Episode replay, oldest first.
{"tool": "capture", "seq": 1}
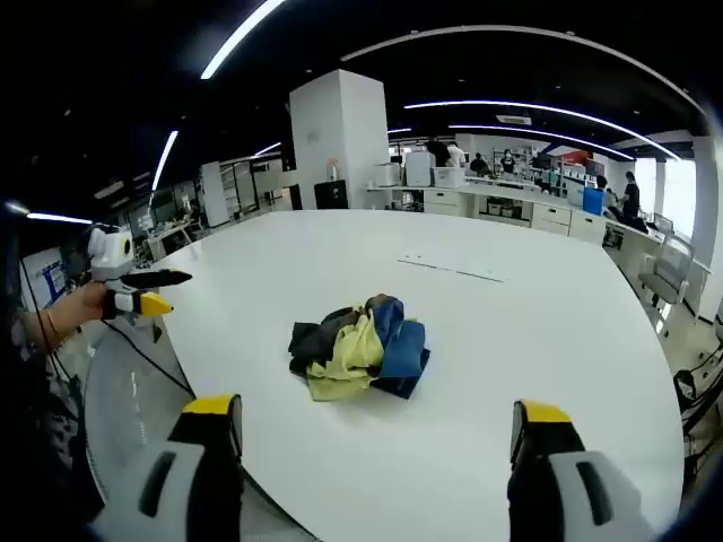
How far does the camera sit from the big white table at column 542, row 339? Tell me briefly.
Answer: I'd estimate 0.320 metres.
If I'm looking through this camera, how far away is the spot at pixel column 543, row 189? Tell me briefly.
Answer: Somewhere near 3.968 metres.
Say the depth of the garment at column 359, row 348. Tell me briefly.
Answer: Maybe 0.266 metres.
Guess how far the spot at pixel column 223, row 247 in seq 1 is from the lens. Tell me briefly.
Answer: It's about 1.031 metres away.
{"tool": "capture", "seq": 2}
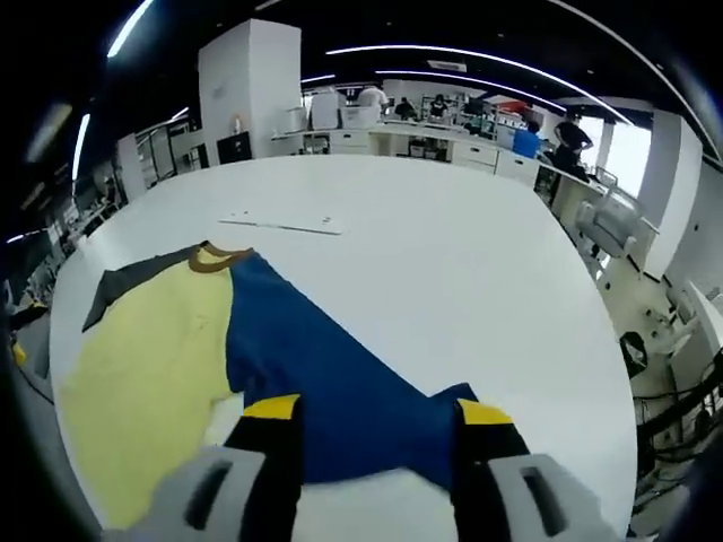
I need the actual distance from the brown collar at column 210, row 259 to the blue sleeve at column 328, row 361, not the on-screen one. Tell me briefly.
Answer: About 0.262 metres.
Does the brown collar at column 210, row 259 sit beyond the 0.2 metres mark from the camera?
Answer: yes
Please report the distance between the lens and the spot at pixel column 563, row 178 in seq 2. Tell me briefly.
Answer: Depth: 1.893 metres.
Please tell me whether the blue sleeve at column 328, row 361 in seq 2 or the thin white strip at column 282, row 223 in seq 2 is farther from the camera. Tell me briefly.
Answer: The thin white strip.
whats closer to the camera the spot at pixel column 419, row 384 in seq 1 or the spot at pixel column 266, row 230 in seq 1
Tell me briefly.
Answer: Going with the spot at pixel column 419, row 384 in seq 1.
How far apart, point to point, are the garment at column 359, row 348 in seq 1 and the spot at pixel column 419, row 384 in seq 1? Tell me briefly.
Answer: Best guess: 0.096 metres.
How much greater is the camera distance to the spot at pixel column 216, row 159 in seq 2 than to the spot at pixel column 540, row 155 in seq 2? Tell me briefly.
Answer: About 0.604 metres further away.
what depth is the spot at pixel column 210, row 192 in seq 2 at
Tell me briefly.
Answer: 0.614 metres or so.
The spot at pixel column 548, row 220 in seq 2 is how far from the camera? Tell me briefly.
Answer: Somewhere near 0.457 metres.
